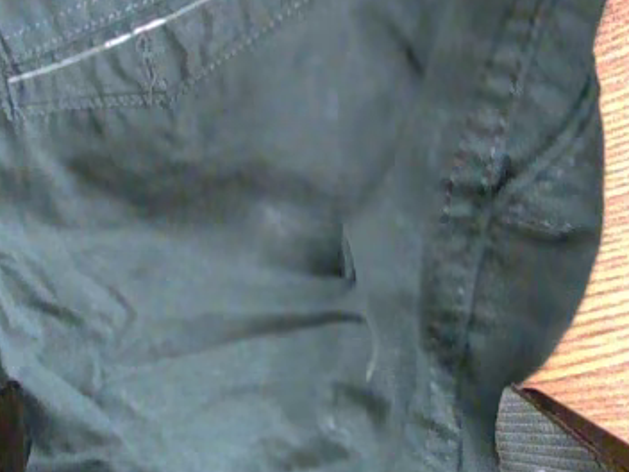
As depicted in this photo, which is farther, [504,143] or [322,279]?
[322,279]

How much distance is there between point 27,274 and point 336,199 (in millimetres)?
135

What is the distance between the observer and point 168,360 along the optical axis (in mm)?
219

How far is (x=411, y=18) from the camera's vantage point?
0.565ft

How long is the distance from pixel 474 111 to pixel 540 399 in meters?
0.103

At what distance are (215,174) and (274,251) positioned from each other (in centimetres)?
3.4

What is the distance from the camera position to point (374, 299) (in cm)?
19.3

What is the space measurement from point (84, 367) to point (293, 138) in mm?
127

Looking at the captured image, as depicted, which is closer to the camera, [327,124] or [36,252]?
[327,124]

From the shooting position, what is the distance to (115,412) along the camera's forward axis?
0.231m

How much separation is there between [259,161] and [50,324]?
0.379 ft

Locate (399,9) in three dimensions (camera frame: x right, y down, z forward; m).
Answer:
(0.025, -0.068, 0.172)

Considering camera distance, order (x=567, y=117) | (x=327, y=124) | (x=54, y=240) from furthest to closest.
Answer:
(x=54, y=240)
(x=327, y=124)
(x=567, y=117)

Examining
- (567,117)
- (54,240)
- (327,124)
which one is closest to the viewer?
(567,117)

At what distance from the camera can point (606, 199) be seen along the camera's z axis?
6.64 inches

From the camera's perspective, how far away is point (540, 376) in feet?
0.624

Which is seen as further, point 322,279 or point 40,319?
point 40,319

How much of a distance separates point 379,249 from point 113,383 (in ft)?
0.397

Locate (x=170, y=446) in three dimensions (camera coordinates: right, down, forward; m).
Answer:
(-0.057, 0.082, 0.229)

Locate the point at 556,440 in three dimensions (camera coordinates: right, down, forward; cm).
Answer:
(3.2, 2.7, 8.1)

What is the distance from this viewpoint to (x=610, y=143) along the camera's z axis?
0.164 meters

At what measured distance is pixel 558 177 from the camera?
0.171 meters

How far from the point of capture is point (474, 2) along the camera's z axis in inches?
6.50
